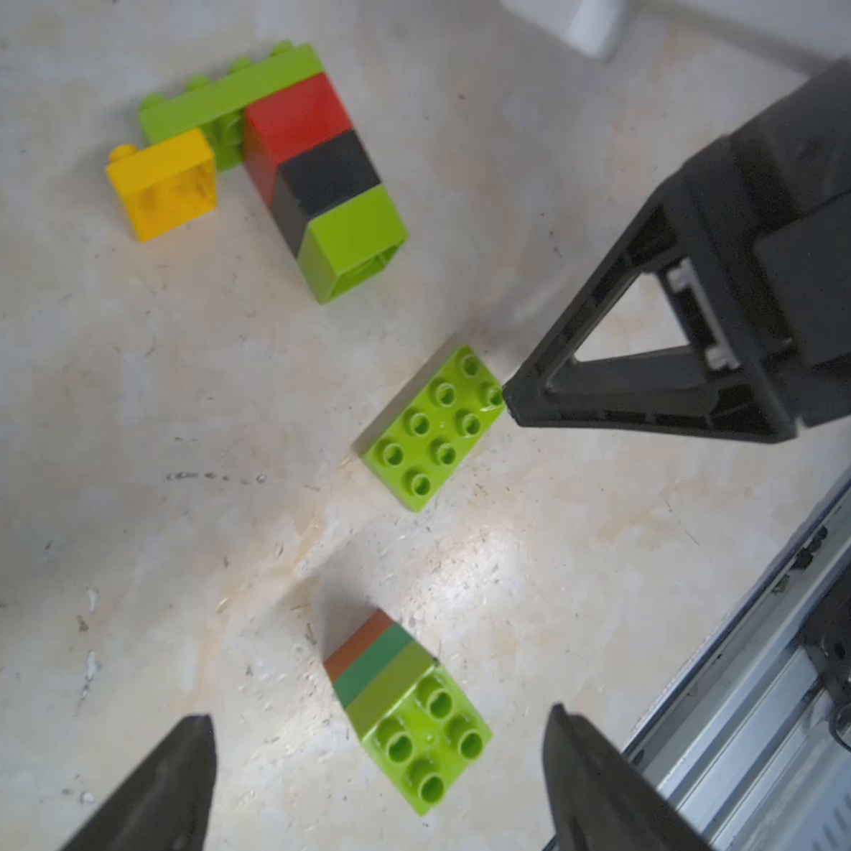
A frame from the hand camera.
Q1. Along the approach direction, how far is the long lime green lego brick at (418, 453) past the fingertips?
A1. 110 millimeters

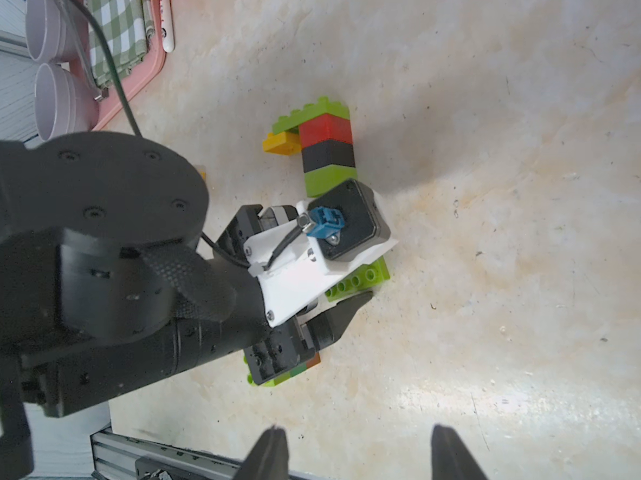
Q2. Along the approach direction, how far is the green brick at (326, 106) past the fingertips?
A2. 235 millimeters

